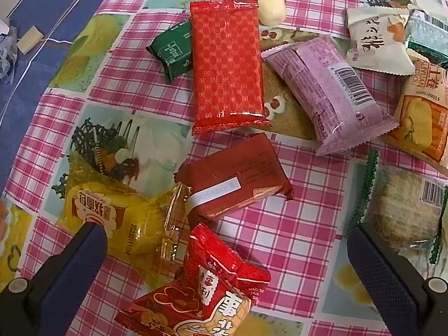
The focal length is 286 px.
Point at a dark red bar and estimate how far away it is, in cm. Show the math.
Pixel: (236, 182)
Opposite edges: (190, 194), (280, 164)
Span in pixels = sqrt((280 - 190)**2 + (194 - 164)**2) = 95 px
Actual span ~ 6.2 cm
Depth = focal length * actual span / span in pixels = 286 * 6.2 / 95 = 18.7 cm
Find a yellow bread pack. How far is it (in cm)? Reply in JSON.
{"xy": [121, 212], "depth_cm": 16.0}
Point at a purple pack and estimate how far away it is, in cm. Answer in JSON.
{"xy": [329, 94], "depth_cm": 18.5}
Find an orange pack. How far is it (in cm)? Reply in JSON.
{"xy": [423, 113], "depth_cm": 17.4}
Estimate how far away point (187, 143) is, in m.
0.227
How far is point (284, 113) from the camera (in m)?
0.225
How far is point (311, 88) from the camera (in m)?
0.194
